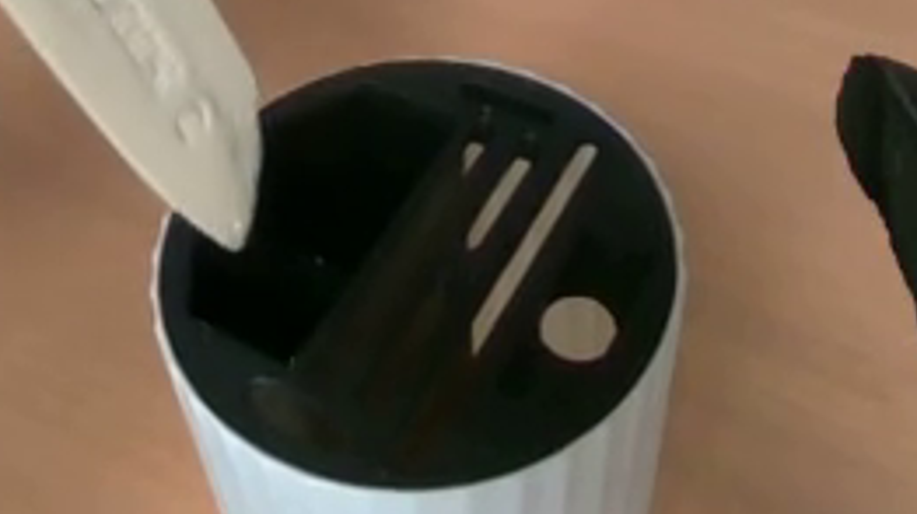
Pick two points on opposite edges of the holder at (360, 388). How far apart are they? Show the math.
True span: about 12.3 cm
Opposite edges: (180, 388), (666, 388)
Span in the image = 666 - 180 = 486 px
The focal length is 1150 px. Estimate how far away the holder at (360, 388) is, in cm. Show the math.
Distance = focal length * true span / span in the image = 1150 * 12.3 / 486 = 29.1 cm
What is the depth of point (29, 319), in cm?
57.9
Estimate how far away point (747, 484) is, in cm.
48.2
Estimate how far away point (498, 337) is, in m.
0.297
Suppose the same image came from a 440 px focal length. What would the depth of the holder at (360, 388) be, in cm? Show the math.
Distance = focal length * true span / span in the image = 440 * 12.3 / 486 = 11.1 cm
